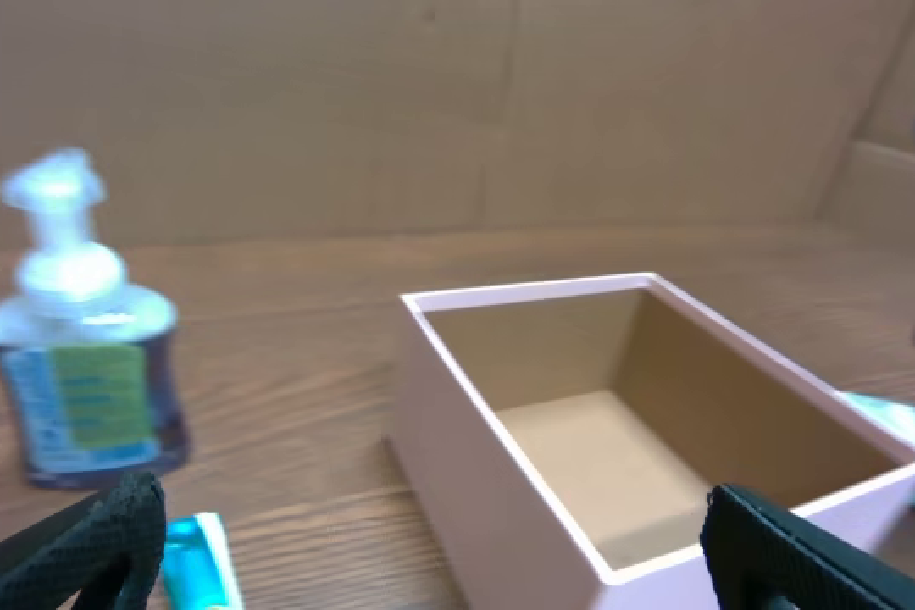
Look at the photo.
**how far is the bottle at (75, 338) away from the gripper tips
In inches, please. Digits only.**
8.8

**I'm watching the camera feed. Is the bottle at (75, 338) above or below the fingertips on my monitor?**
above

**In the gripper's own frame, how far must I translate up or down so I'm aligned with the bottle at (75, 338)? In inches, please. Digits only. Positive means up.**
-1.9

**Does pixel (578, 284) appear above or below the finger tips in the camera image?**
above

